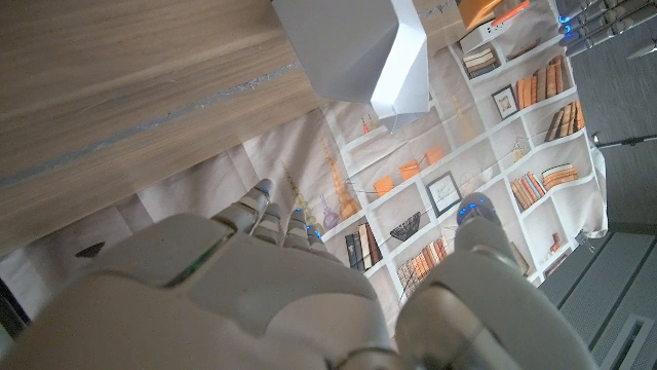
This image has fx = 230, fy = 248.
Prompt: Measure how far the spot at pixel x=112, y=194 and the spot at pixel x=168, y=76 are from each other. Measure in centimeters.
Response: ~31.5 cm.

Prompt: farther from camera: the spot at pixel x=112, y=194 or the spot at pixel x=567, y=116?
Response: The spot at pixel x=567, y=116.

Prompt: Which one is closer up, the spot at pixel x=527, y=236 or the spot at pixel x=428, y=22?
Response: The spot at pixel x=428, y=22.

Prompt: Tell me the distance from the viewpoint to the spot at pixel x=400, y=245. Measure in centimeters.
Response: ~64.5 cm.

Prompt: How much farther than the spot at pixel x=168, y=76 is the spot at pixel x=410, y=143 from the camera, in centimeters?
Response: ~46.8 cm.

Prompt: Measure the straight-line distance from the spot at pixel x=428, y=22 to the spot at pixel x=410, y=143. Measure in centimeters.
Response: ~29.2 cm.

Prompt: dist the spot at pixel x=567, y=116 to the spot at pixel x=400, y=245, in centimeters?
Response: ~73.1 cm.

